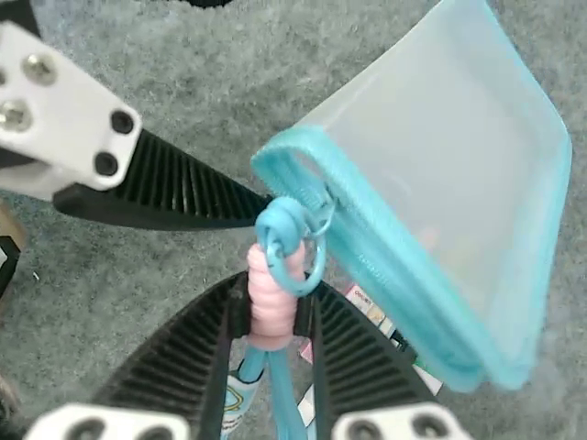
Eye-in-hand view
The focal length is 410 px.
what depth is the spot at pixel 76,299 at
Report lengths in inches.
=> 9.1in
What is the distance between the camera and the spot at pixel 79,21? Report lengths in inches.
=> 9.3in
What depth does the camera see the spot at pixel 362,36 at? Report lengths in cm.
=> 26.6cm
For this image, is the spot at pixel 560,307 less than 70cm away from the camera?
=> Yes
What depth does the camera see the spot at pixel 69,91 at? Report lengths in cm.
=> 7.8cm
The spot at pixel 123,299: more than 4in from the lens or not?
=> Yes
